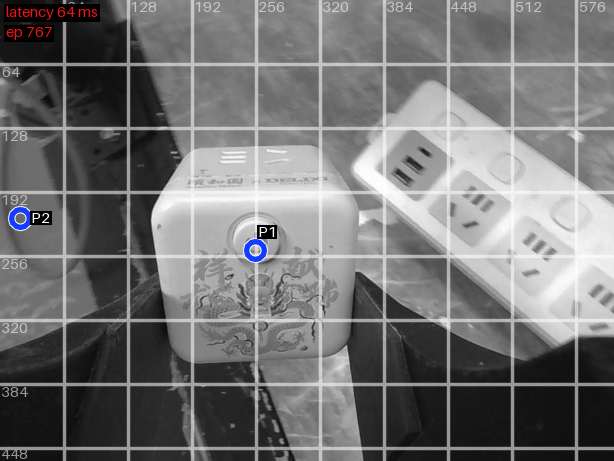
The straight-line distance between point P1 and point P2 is 37.1 centimetres.
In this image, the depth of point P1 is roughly 11.0 centimetres.
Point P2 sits 37.6 centimetres from the camera.
